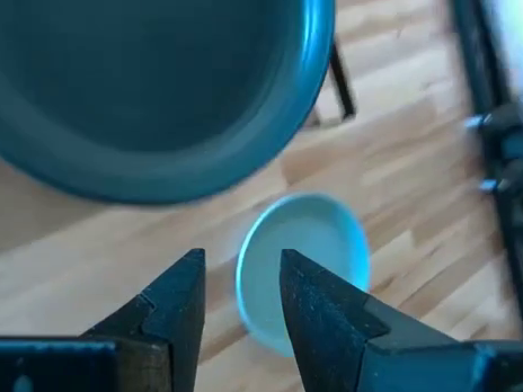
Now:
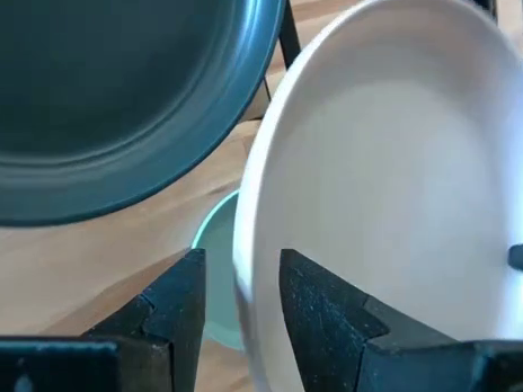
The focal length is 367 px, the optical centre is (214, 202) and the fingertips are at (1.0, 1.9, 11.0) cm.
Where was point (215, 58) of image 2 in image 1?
[282, 68]
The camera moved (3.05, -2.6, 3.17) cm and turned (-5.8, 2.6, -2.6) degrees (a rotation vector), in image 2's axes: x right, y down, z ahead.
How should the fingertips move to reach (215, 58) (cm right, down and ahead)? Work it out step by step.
Same point in image 1: (282, 68)
Lens distortion: small
Corrected for the turn = (282, 68) rotated by (5.8, -2.6, 2.6) degrees = (275, 28)
Disparity in x = 275 - 215 = 60 px
Pixels from centre = 275 - 214 = 61 px
Depth = (focal length * move right - pixels from centre * move ahead) / disparity = (367 * 3.05 - 61 * 3.17) / 60 = (1119.35 - 193.37) / 60 = 925.98 / 60 = 15.4 cm
Right of the camera = (x - centre x) * depth / focal length = (215 - 214) * 15.4 / 367 = 0.0 cm
Down from the camera = (y - centre y) * depth / focal length = (58 - 202) * 15.4 / 367 = -6.0 cm
Offset = (right, down, depth) - fingertips = (0.0, -6.0, 15.4) - (1.0, 1.9, 11.0) = (-1.0, -7.9, 4.4) cm
Is that point where the fingertips would close? no
